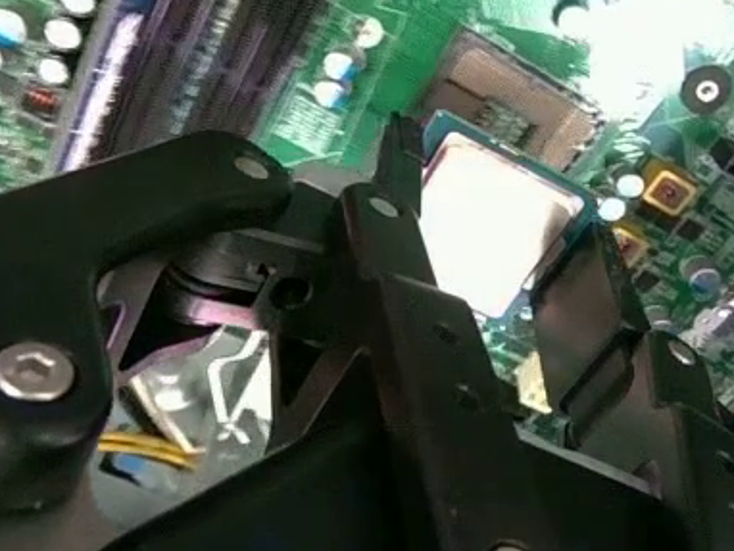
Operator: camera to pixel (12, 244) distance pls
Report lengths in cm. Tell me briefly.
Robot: Pixel (12, 244) sits about 7.9 cm away.
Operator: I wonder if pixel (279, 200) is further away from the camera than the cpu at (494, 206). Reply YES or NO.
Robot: NO.
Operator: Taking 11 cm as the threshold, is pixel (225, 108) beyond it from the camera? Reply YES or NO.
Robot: YES.
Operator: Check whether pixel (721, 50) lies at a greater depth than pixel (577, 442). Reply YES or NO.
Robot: YES.
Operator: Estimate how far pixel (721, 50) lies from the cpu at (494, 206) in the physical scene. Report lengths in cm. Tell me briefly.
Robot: 7.1 cm or so.
